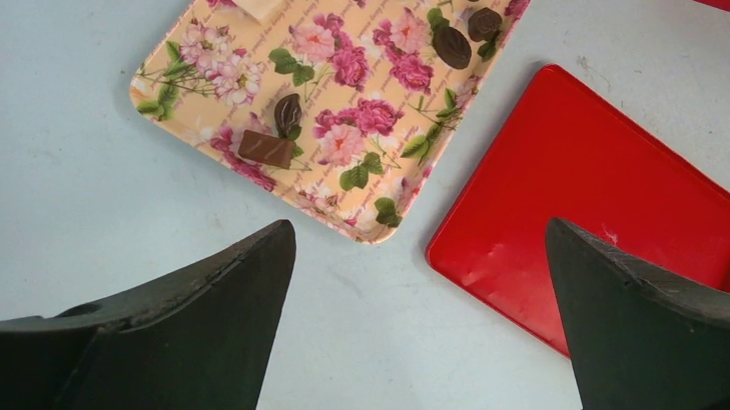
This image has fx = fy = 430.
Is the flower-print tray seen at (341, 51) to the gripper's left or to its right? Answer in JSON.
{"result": "left"}
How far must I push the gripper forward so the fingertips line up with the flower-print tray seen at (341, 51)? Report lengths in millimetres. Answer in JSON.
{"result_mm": 209}
